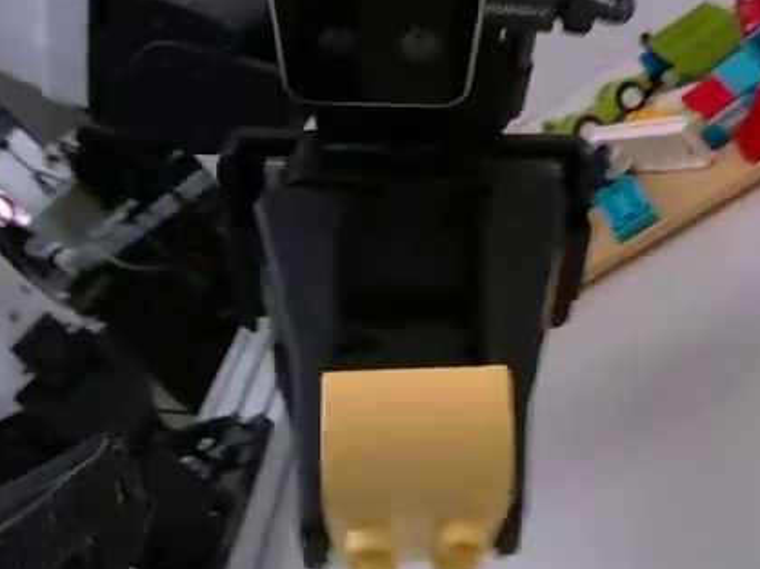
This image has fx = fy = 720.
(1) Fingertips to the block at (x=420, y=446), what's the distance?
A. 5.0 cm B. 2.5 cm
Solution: B. 2.5 cm
